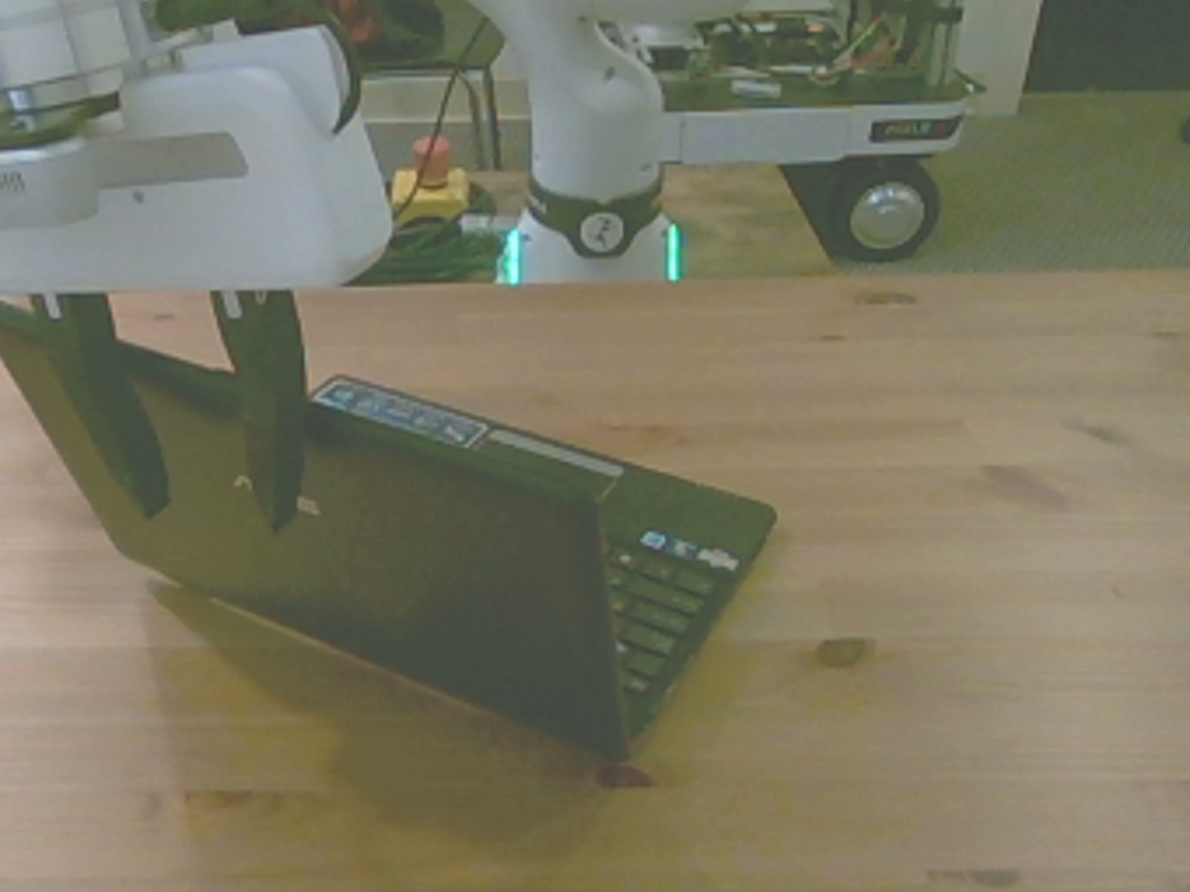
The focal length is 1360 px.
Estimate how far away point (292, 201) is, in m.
0.42
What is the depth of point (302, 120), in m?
0.41
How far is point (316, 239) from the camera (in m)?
0.42
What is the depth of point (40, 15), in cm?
41.3
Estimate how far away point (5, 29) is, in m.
0.42
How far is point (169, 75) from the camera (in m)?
0.42
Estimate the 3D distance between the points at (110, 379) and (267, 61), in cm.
16.6
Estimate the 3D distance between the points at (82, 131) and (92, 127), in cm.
1.4
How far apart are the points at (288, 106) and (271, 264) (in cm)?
5.3
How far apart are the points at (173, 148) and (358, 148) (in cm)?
6.1
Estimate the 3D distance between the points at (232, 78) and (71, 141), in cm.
7.8
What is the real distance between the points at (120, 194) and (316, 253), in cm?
7.8
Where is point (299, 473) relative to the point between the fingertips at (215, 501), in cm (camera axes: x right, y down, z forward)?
3.4, -1.3, -2.9
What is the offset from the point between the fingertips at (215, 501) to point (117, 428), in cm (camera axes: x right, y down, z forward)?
-3.8, -2.8, 0.3
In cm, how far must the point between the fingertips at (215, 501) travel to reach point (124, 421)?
4.8
